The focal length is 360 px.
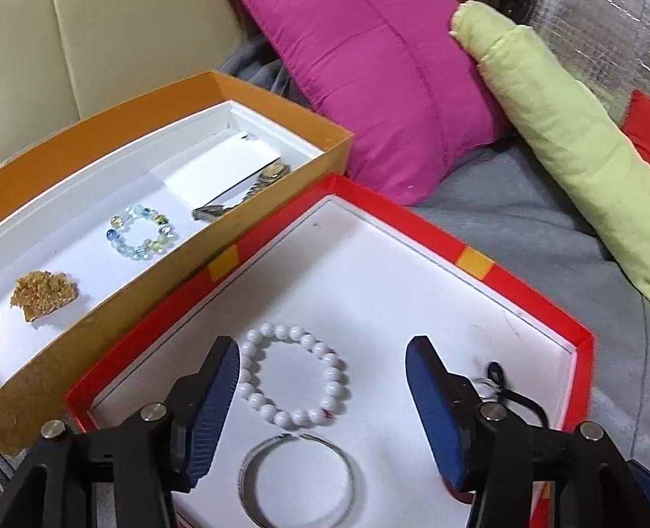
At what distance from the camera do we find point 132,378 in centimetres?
18.6

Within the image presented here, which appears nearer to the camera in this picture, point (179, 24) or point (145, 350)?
point (145, 350)

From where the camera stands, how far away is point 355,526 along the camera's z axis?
14.9 cm

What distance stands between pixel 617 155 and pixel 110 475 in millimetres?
498

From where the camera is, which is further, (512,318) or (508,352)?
(512,318)

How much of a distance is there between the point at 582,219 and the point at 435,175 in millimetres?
231

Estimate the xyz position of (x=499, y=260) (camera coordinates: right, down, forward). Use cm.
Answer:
(16.4, -0.3, 30.4)

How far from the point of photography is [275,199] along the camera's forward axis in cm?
24.4

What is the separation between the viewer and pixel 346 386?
0.662 feet

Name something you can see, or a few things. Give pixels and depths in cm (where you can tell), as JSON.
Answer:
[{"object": "white bead bracelet", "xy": [290, 331]}, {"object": "cream sofa", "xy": [32, 30]}, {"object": "red tray", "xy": [436, 238], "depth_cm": 26.8}, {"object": "orange box", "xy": [60, 365], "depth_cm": 14.4}, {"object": "coloured bead bracelet", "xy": [115, 235]}, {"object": "watch", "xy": [251, 192]}]

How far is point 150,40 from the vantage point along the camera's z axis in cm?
30.5

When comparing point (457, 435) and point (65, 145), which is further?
point (65, 145)

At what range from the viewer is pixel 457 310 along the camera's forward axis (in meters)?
0.25

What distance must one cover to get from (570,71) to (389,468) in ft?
3.33

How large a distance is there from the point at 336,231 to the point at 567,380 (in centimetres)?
22.4

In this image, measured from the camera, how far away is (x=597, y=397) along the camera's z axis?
22.1cm

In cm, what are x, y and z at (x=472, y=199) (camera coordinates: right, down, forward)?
(16.3, -7.0, 36.1)

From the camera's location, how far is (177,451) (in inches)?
2.57
